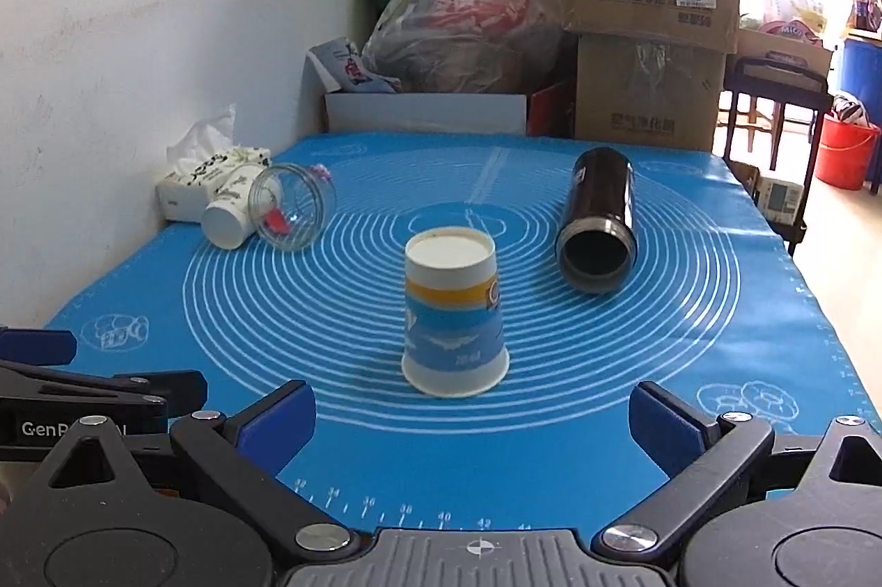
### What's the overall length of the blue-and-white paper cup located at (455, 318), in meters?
0.103

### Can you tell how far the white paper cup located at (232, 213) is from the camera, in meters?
0.456

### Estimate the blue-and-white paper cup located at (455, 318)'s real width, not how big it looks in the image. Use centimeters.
5.6

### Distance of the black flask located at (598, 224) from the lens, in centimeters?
37.9

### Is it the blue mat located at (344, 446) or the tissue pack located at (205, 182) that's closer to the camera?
blue mat

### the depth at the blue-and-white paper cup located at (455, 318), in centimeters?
28.7

